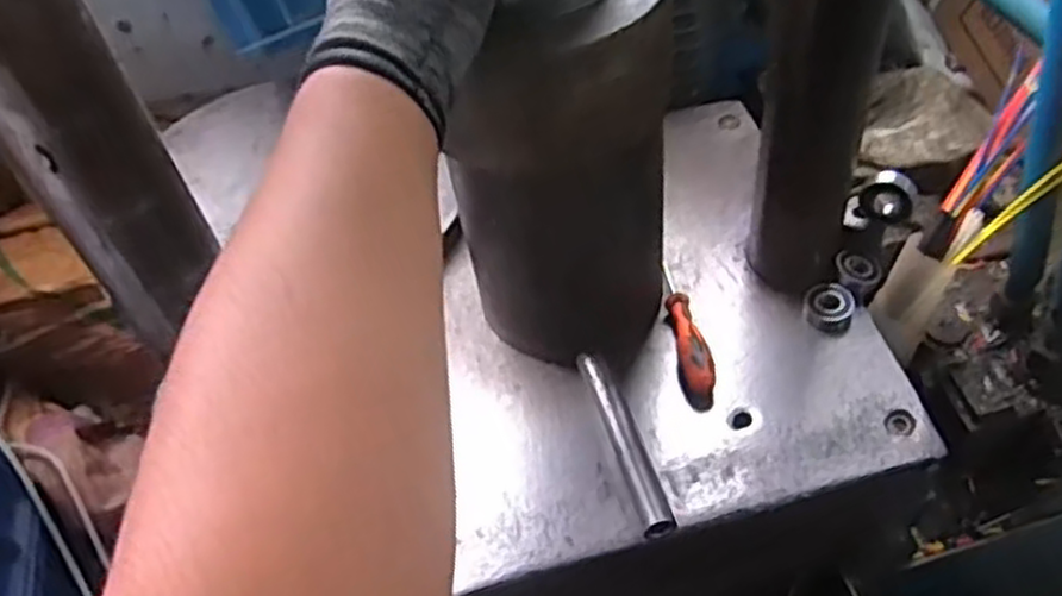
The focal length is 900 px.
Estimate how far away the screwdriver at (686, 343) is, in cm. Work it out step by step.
Opposite edges: (676, 290), (705, 411)
True size across the line of sight ≈ 8.7 cm
Apparent size = sqrt((705 - 676)^2 + (411 - 290)^2) = 124 px
Depth = focal length * true size / apparent size = 900 * 8.7 / 124 = 63.1 cm
